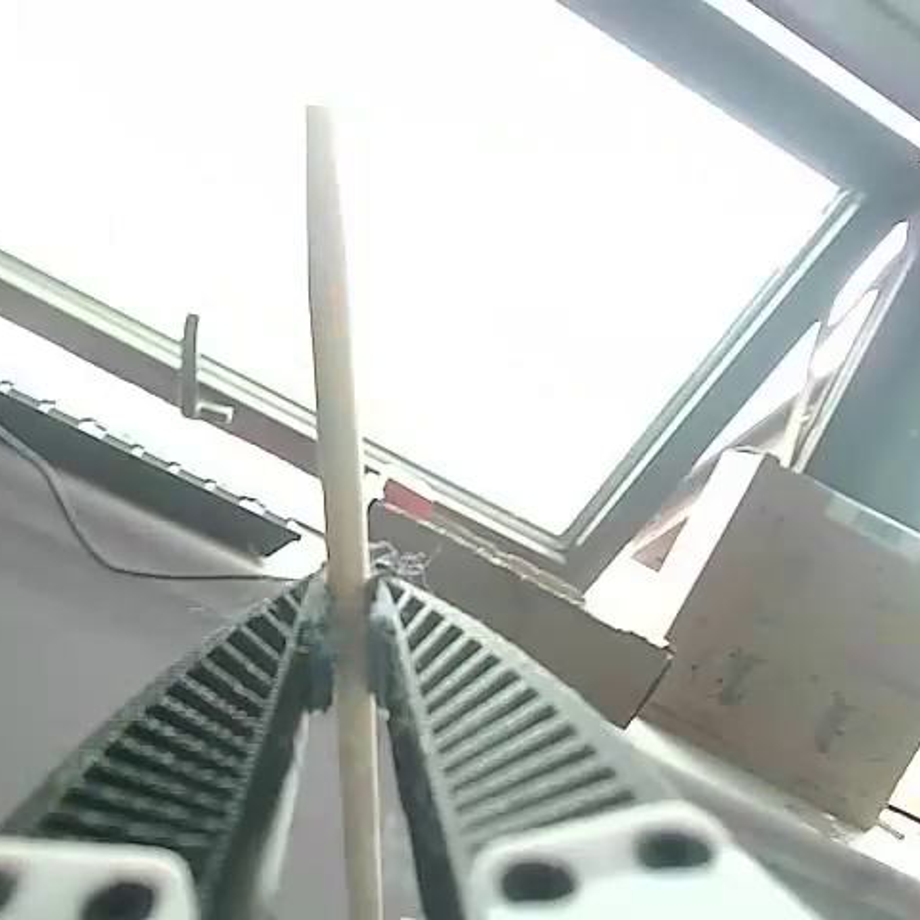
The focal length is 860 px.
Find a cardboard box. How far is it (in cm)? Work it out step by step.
Position in the image: (827, 631)
Edges: (737, 764), (869, 511)
Size in pixels = sqrt((869 - 737)**2 + (764 - 511)**2) = 285 px
True size ~ 17.5 cm
Depth = focal length * true size / size in pixels = 860 * 17.5 / 285 = 52.8 cm
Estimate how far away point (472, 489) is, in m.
0.830
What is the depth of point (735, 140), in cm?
71.4
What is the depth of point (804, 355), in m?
0.745
